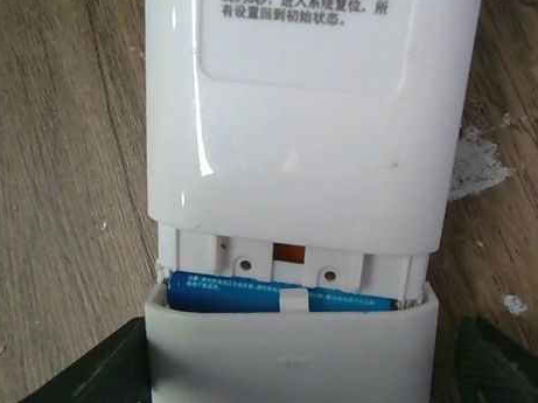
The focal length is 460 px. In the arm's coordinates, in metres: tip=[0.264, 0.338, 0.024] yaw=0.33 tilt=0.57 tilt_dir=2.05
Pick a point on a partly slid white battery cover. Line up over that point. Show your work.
Partly slid white battery cover: at (287, 380)
Where the gripper would land: (328, 345)
Gap right in the picture ≈ -0.005 m
Gap up in the picture ≈ -0.002 m
Picture right, in the arm's axes = (cos(yaw), sin(yaw)) = (cos(0.33), sin(0.33)) = (0.946, 0.324)
Picture up, in the arm's axes = (-sin(yaw), cos(yaw)) = (-0.324, 0.946)
Move = gap right × picture right + gap up × picture up = -0.005 × (0.946, 0.324) + (-0.002) × (-0.324, 0.946) = (-0.004, -0.004) m
New position = tip + move = (0.264, 0.338) + (-0.004, -0.004) = (0.260, 0.334) m
Distance to move = √((-0.004)² + (-0.004)²) = 0.006 m
Lined up to begin with (within 0.02 m)? 0.006 < 0.02, so yes
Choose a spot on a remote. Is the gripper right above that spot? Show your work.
Remote: at (311, 7)
Where the gripper would land: (328, 345)
Gap right in the picture ≈ 0.000 m
Gap up in the picture ≈ 0.057 m
Picture right, in the arm's axes = (cos(yaw), sin(yaw)) = (cos(0.33), sin(0.33)) = (0.946, 0.324)
Picture up, in the arm's axes = (-sin(yaw), cos(yaw)) = (-0.324, 0.946)
Move = gap right × picture right + gap up × picture up = 0.000 × (0.946, 0.324) + 0.057 × (-0.324, 0.946) = (-0.018, 0.054) m
New position = tip + move = (0.264, 0.338) + (-0.018, 0.054) = (0.246, 0.392) m
Distance to move = √((-0.018)² + 0.054²) = 0.057 m
Lined up (within 0.02 m)? 0.057 ≥ 0.02, so no
